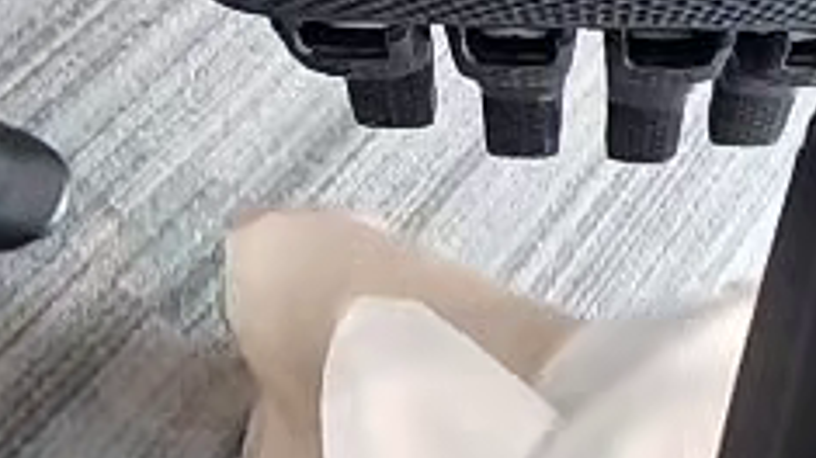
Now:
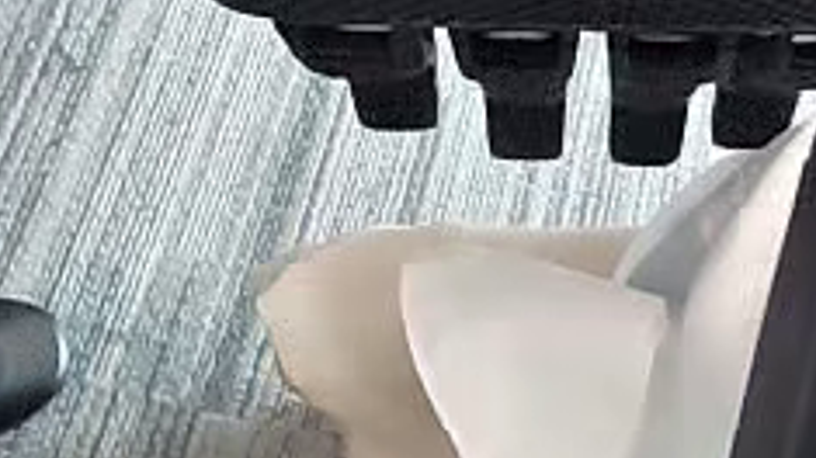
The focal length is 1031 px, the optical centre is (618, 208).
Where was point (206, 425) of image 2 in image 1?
[152, 327]
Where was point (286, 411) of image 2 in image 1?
[225, 347]
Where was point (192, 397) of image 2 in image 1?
[153, 296]
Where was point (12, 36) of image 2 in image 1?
out of view
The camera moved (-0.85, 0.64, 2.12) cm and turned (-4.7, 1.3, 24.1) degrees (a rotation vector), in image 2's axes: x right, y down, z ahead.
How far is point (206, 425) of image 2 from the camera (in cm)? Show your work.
Same point in image 1: (152, 327)
Lens distortion: small
Without the rotation = (152, 327) rotated by (4.7, -1.3, -24.1) degrees = (203, 429)
Disparity in y = 429 - 425 = 4 px, too small to triangulate
Depth by eye: about 54.6 cm
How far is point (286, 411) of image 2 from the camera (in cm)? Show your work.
Same point in image 1: (225, 347)
Lens distortion: small
Without the rotation = (225, 347) rotated by (4.7, -1.3, -24.1) degrees = (278, 417)
Disparity in x = 278 - 286 = -8 px, too small to triangulate
Depth by eye: about 56.3 cm
